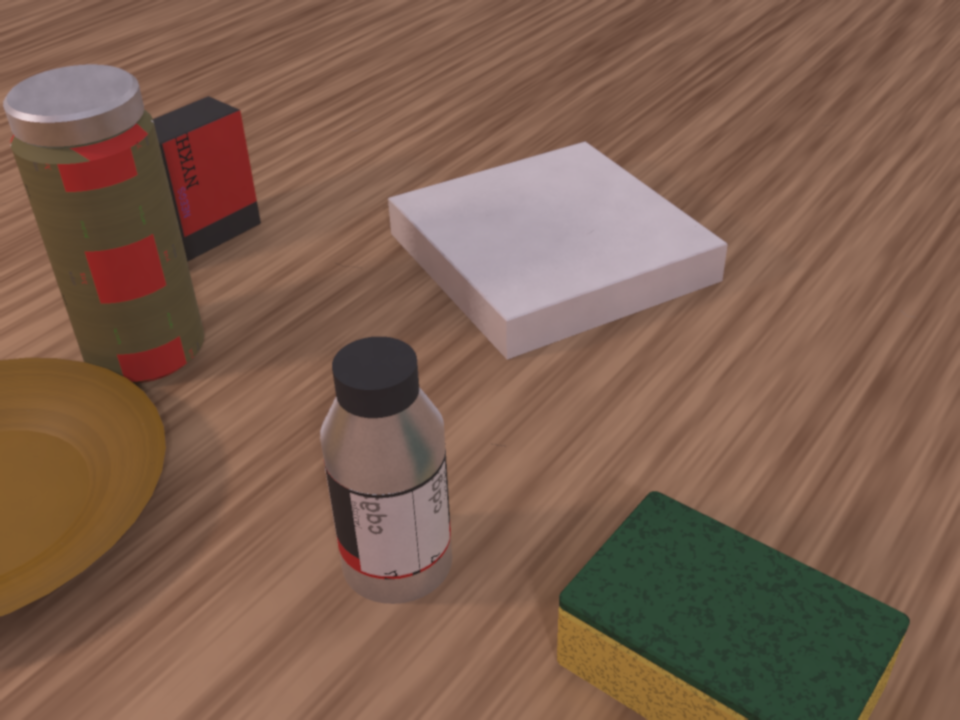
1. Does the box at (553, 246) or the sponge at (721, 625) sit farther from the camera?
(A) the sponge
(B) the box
B
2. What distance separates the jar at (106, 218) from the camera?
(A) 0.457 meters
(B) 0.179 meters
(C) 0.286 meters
A
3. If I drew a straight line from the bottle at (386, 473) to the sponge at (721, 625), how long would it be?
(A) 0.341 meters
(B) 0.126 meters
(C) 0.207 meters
B
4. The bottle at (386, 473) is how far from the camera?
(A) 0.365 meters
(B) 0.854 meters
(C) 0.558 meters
A
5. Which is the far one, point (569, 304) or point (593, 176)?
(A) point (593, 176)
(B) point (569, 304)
A
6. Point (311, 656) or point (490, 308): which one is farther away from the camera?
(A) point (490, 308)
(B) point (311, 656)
A
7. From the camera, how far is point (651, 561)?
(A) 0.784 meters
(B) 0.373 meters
B
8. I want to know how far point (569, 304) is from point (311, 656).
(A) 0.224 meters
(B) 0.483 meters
A
